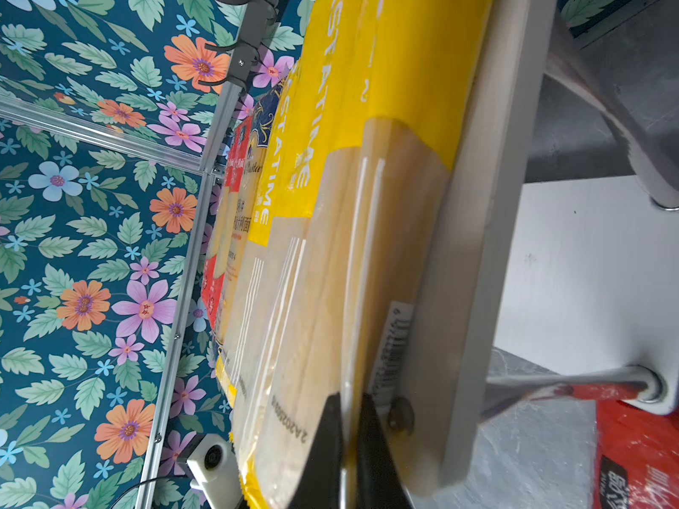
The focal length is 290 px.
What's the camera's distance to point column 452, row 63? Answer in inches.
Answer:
Around 3.5 inches.
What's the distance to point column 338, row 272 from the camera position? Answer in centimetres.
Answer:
Around 10.1 centimetres.
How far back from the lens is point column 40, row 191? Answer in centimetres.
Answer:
Around 65.6 centimetres.
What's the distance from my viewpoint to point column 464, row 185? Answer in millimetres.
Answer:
Around 93 millimetres.
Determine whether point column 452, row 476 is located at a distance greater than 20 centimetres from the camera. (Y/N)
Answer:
N.
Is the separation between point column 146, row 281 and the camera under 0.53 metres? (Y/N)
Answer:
N.
